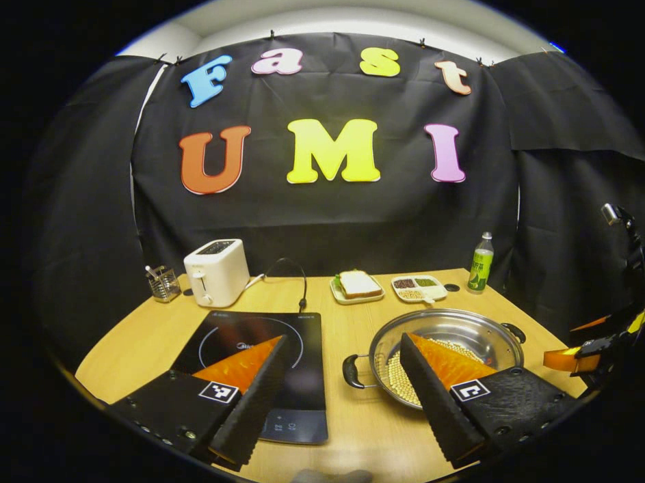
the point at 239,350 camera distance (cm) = 34.6
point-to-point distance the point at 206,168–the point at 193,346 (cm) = 74.6
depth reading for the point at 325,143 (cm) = 77.1
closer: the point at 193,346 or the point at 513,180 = point at 193,346
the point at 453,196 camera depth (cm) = 78.5
